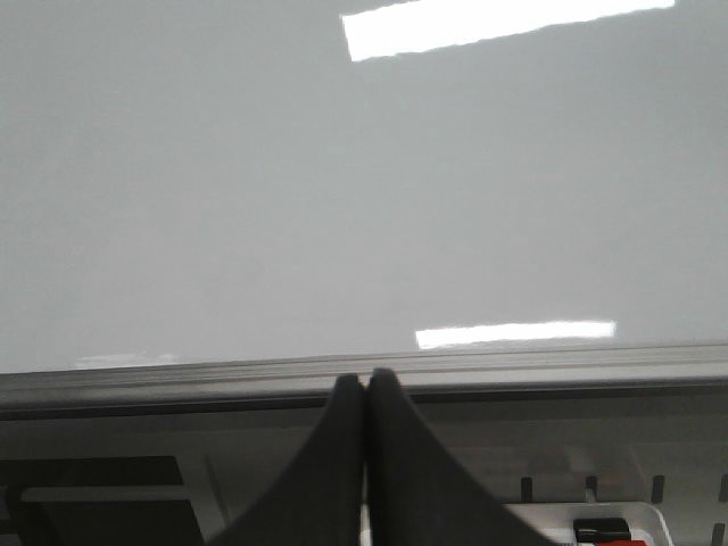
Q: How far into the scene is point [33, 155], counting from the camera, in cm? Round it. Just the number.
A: 35
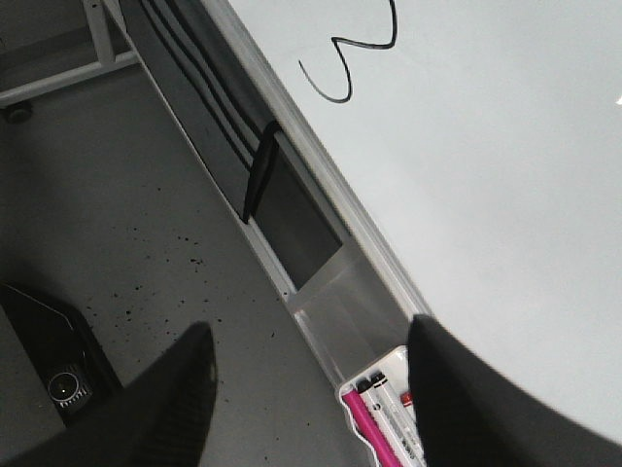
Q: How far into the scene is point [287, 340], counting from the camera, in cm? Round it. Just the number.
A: 112
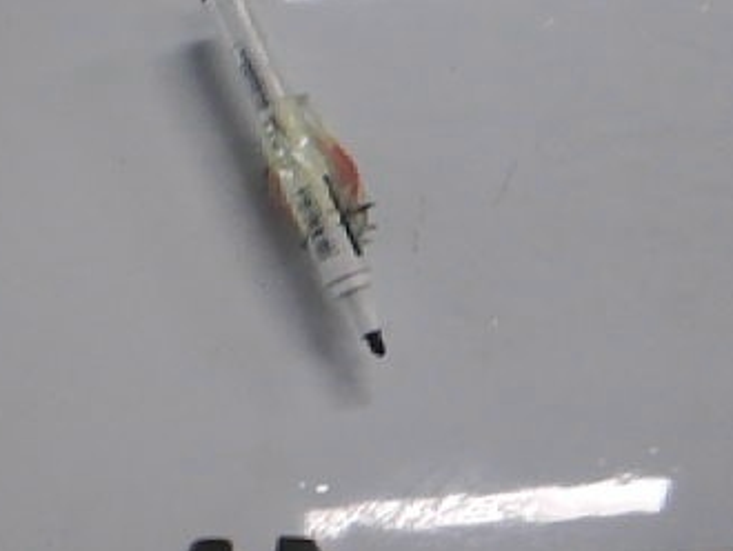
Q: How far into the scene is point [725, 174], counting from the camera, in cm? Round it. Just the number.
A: 38
